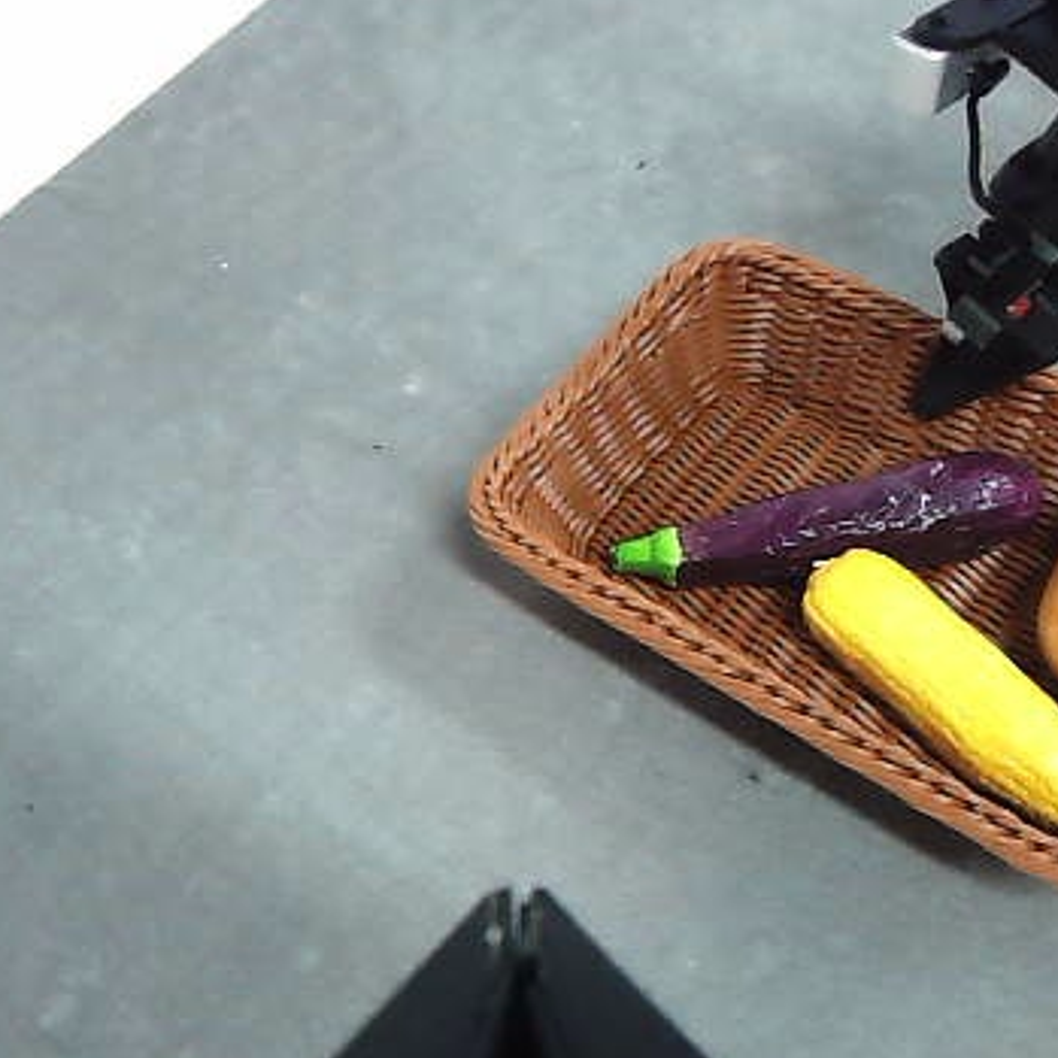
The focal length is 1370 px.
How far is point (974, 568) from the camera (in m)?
0.569
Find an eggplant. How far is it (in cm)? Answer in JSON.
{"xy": [935, 510], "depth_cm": 53.7}
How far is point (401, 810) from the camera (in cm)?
55.1
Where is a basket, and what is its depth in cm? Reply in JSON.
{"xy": [753, 380], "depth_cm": 63.3}
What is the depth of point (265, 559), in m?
0.629
